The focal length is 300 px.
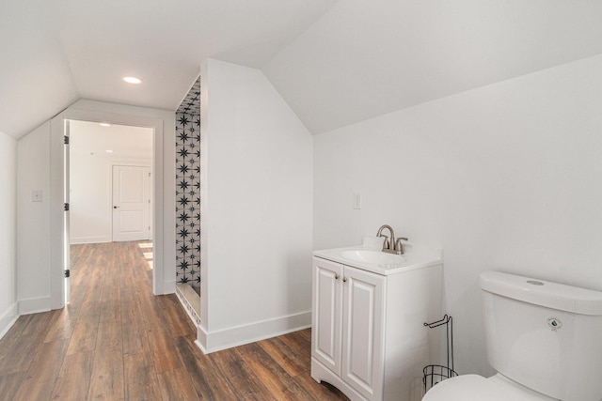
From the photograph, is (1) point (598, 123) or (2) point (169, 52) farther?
(2) point (169, 52)

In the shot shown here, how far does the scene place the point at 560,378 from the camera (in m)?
1.09

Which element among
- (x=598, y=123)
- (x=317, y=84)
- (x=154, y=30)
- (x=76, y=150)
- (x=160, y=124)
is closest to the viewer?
(x=598, y=123)

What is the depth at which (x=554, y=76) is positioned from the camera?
4.19 feet

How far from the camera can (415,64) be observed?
165cm

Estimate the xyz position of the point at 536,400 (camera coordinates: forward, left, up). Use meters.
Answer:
(1.10, -0.85, -0.73)

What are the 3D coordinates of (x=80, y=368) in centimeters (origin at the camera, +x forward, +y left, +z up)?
(205, 150, -114)

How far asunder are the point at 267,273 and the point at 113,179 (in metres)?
6.79

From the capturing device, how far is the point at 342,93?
2.15m

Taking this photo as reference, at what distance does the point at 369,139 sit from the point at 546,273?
131 centimetres

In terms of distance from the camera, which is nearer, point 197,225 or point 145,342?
point 145,342

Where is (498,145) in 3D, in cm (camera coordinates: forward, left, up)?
(147, -96, 27)

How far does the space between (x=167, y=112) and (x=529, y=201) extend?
144 inches

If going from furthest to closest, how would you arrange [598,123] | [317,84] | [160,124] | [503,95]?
1. [160,124]
2. [317,84]
3. [503,95]
4. [598,123]

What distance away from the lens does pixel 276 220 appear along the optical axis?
2607 mm

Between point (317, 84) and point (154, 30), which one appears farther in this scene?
point (317, 84)

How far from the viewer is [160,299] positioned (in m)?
3.46

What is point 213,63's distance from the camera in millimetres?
2285

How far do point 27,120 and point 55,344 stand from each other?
1.92 m

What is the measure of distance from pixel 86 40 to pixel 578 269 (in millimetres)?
3013

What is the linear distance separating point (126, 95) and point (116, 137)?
2.88m

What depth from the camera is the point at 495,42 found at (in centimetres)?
133

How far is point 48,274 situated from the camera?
10.1 ft
